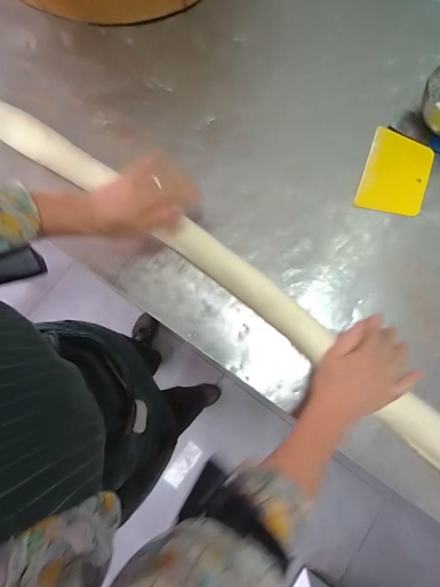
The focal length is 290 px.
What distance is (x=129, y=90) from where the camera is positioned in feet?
1.890

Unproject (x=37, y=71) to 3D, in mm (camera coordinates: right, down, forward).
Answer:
(-312, -393, 604)

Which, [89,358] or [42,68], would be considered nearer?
[89,358]

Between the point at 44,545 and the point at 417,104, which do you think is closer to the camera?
the point at 44,545

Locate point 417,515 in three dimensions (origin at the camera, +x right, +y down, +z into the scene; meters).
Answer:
(0.827, 0.930, 1.046)

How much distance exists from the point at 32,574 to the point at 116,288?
365 mm

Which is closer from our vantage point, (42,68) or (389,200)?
(389,200)

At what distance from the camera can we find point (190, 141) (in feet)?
1.742

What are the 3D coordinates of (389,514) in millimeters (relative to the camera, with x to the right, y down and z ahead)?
(738, 959, 1102)

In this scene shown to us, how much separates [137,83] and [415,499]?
822 millimetres

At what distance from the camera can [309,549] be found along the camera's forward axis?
3.398ft

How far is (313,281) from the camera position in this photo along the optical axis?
17.39 inches

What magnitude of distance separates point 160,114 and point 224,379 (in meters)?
0.922

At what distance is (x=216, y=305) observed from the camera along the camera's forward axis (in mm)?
460

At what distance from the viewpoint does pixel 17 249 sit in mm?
364

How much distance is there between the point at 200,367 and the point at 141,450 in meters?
0.724

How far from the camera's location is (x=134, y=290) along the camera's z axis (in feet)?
1.562

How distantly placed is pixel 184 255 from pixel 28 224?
184 millimetres

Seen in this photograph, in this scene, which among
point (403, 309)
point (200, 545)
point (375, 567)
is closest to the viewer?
point (200, 545)

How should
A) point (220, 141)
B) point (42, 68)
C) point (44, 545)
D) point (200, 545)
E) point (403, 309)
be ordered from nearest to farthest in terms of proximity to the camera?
1. point (44, 545)
2. point (200, 545)
3. point (403, 309)
4. point (220, 141)
5. point (42, 68)

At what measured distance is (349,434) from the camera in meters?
0.381

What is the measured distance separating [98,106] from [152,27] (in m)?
0.199

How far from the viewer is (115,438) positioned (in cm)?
39.7
